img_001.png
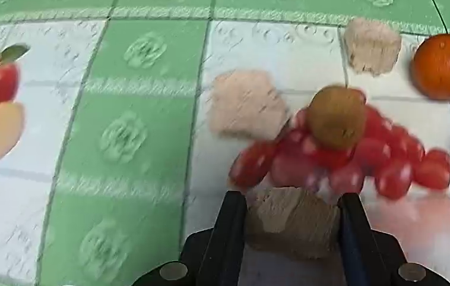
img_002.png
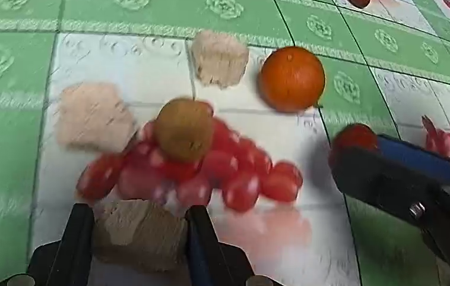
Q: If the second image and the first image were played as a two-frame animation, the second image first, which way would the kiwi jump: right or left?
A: Right
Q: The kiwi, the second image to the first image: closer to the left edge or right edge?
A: Right edge
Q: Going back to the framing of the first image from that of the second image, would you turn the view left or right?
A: Left
